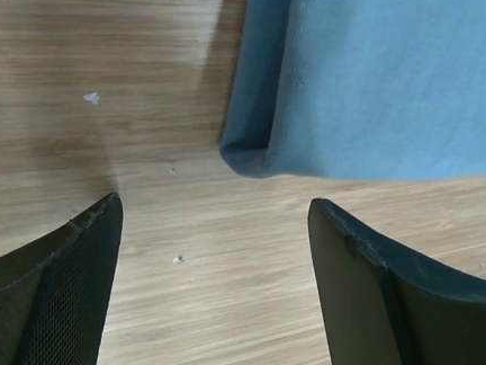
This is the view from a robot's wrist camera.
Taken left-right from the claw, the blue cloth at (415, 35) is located 0.07 metres right.
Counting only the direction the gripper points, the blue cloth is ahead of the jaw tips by 0.04 metres.
